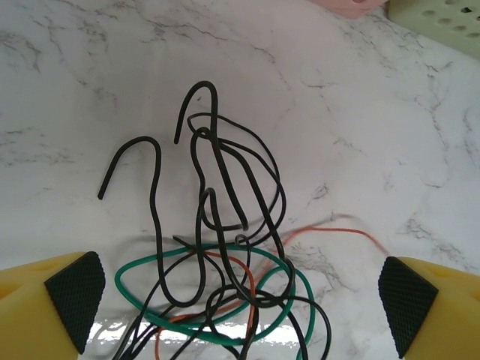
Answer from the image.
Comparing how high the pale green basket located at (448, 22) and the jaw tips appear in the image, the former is higher.
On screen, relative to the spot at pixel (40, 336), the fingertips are higher.
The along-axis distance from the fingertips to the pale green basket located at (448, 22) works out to 16 cm.
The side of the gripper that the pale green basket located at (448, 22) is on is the right.
